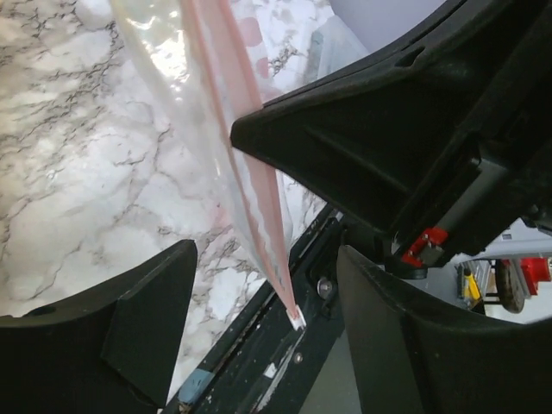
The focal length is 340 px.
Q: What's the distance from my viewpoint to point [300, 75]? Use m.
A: 0.497 m
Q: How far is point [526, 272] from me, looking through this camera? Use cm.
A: 121.4 cm
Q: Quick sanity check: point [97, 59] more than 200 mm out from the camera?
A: yes
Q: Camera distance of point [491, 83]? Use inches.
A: 3.5 in
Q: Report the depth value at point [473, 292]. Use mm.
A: 848 mm
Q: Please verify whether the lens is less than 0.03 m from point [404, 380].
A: no
